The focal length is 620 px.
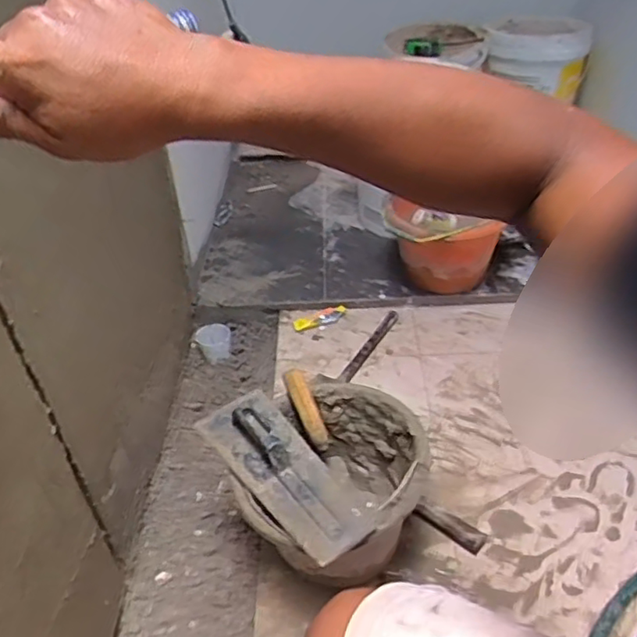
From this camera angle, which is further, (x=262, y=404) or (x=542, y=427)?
(x=542, y=427)

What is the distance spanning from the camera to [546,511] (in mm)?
995

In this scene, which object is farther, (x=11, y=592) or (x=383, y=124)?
(x=11, y=592)

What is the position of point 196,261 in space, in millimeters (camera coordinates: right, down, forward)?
(-295, -137, 1508)

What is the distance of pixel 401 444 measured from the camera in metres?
0.928

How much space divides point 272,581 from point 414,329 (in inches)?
24.54

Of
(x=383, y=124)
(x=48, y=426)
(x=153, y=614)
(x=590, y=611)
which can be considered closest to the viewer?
(x=383, y=124)

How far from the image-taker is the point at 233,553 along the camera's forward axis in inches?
40.47

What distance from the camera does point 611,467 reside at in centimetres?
105.7

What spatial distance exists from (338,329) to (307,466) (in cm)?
57.4

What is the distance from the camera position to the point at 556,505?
100.5 centimetres

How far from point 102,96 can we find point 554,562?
2.963ft

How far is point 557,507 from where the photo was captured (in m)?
1.004

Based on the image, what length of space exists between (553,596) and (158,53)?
2.875 feet

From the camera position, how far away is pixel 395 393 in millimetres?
1203

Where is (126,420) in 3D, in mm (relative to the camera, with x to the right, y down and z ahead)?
(-304, 161, 985)

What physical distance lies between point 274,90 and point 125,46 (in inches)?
3.10

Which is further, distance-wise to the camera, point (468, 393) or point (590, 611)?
point (468, 393)

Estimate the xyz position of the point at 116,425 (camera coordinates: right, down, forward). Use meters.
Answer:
(-0.308, 0.163, 0.952)

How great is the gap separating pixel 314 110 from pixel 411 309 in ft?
3.573

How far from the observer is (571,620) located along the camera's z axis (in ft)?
2.800

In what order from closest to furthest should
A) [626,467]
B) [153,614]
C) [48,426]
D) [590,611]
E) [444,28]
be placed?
[48,426]
[590,611]
[153,614]
[626,467]
[444,28]

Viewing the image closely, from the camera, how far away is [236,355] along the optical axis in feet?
4.498
